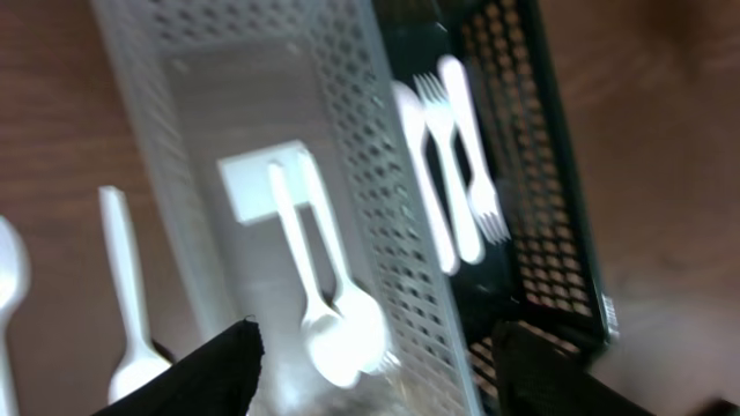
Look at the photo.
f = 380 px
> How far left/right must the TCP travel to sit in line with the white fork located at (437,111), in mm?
53 millimetres to the right
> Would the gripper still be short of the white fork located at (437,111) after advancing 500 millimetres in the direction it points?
no
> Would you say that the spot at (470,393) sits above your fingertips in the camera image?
no
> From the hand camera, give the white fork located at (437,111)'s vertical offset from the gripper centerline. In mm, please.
8 millimetres up
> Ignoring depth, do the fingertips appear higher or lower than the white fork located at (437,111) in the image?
lower
